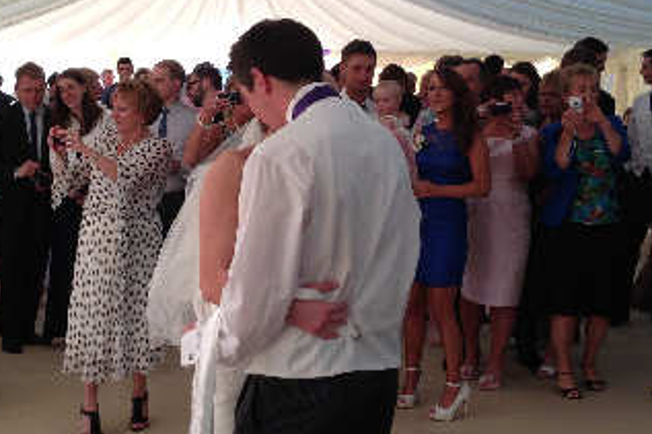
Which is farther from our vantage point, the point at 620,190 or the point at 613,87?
the point at 613,87

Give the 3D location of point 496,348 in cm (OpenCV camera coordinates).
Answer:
(89, 69, 508)

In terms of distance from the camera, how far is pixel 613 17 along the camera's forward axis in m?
7.95

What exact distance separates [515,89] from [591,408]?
164cm

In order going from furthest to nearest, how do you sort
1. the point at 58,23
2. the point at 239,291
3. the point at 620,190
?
the point at 58,23, the point at 620,190, the point at 239,291

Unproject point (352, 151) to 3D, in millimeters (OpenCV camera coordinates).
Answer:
(49, -123, 1806)

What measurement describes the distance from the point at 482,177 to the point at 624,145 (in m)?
0.81

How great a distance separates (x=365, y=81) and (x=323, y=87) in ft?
9.21

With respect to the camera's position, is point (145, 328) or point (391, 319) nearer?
point (391, 319)

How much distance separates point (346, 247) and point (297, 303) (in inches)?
5.5

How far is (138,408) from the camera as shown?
4.23m

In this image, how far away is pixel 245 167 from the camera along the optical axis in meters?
1.79

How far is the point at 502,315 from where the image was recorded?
5004 mm

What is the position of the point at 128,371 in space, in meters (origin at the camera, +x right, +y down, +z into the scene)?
(-0.84, 0.65, 4.04)

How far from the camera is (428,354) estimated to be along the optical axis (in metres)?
5.82

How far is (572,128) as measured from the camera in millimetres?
4707

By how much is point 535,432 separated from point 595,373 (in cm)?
97

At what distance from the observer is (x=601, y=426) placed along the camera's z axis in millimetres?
4405

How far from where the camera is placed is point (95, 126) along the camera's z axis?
4.62 meters

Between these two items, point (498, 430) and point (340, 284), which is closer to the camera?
point (340, 284)

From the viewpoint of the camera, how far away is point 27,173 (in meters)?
5.53

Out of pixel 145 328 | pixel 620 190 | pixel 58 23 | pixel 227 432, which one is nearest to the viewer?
pixel 227 432

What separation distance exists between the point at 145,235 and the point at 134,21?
37.1 feet
